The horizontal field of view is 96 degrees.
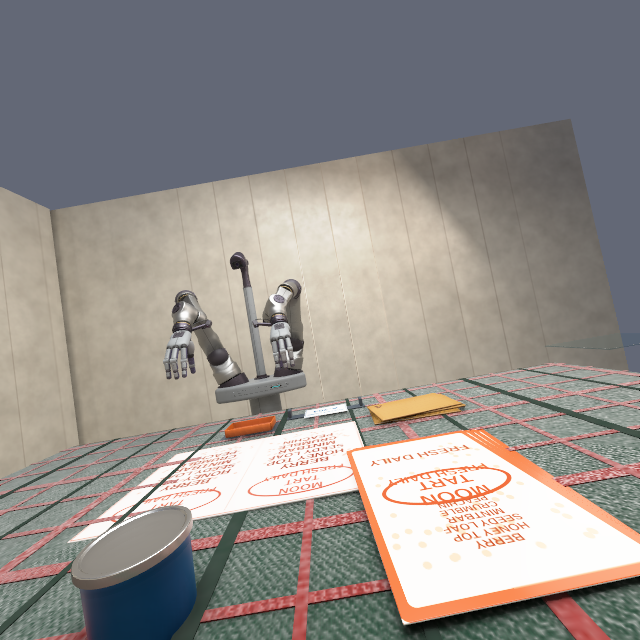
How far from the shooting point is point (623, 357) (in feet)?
7.436

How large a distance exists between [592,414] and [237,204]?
2449 mm

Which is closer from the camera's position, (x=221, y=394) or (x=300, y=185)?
(x=221, y=394)

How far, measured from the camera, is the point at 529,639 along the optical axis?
21.8 cm

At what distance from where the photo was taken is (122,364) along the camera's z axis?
2.309 meters

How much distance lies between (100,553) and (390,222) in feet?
7.986

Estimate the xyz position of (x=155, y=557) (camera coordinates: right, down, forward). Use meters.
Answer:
(-0.150, 0.217, 0.263)

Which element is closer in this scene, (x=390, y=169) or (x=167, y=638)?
(x=167, y=638)

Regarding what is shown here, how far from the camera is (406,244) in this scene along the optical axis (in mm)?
2334

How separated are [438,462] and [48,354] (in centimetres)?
276.5

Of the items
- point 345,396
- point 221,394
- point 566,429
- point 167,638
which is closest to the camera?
point 167,638

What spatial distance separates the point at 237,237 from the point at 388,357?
5.117ft

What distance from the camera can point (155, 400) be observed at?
7.517 feet

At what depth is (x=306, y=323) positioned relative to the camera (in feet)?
7.577

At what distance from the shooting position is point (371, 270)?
7.631 ft

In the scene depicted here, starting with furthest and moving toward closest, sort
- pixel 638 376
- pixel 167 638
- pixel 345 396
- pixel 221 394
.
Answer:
pixel 345 396 → pixel 221 394 → pixel 638 376 → pixel 167 638

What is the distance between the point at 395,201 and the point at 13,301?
2856 mm

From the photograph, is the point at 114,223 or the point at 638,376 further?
the point at 114,223

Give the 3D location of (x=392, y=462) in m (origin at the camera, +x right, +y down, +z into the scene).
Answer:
(0.129, 0.253, 0.512)

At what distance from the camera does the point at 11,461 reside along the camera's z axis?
70.16 inches

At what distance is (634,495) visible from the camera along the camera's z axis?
0.345 meters

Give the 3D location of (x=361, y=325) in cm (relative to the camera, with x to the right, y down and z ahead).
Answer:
(33.2, 4.4, 230.4)

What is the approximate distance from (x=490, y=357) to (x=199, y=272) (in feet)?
7.963
